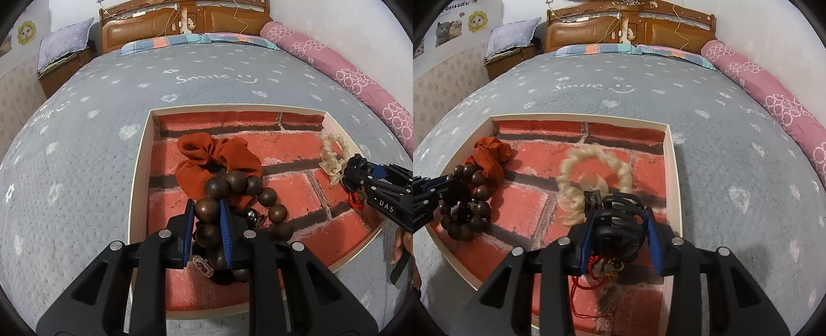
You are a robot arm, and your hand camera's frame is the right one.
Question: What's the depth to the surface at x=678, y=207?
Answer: 12.3 centimeters.

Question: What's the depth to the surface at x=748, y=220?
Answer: 14.0 centimeters.

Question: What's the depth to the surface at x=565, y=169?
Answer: 13.7 centimeters.

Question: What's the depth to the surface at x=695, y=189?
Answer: 17.4 centimeters.

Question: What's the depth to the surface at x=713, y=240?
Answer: 13.0 centimeters.

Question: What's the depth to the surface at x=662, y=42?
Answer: 109.9 centimeters.

